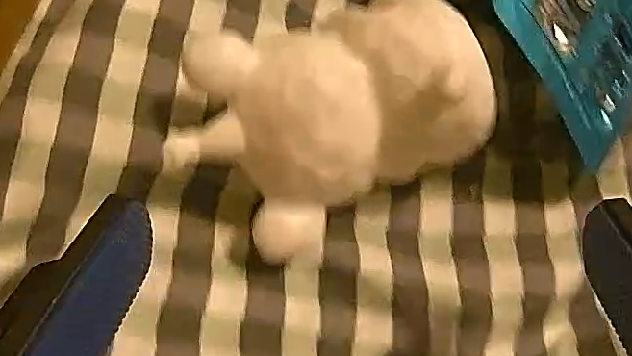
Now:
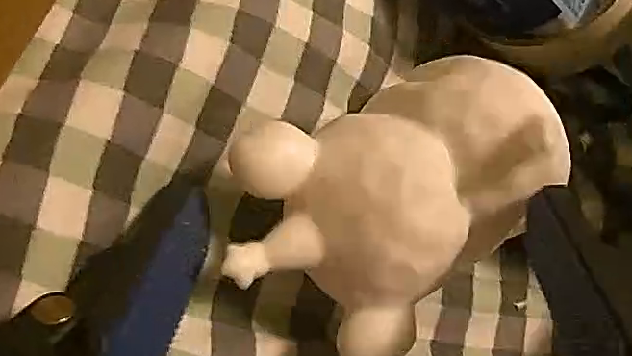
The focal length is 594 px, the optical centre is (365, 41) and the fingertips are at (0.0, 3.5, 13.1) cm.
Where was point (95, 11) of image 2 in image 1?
out of view
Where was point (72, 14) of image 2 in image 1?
out of view
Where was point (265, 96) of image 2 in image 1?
[203, 20]
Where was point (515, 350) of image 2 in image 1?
[473, 234]
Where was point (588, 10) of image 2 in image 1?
out of view
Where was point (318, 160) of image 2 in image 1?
[257, 67]
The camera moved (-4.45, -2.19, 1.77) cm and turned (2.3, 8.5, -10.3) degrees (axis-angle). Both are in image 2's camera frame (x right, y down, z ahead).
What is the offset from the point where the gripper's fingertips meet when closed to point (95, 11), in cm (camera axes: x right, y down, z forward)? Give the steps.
Match in image 1: out of view, so can't triangulate
Estimated depth ≈ 12.9 cm
Right of the camera ≈ -6.3 cm
Down from the camera ≈ -0.7 cm
From the fingertips = (right, down, depth) − fingertips = (-6.3, -0.7, 12.9) − (0.0, 3.5, 13.1) = (-6.3, -4.2, -0.2) cm
Between the fingers? no
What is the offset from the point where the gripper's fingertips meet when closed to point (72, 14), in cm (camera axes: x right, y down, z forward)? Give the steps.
Match in image 1: out of view, so can't triangulate
Estimated depth ≈ 12.6 cm
Right of the camera ≈ -6.8 cm
Down from the camera ≈ -0.6 cm
From the fingertips = (right, down, depth) − fingertips = (-6.8, -0.6, 12.6) − (0.0, 3.5, 13.1) = (-6.8, -4.1, -0.5) cm
Between the fingers? no
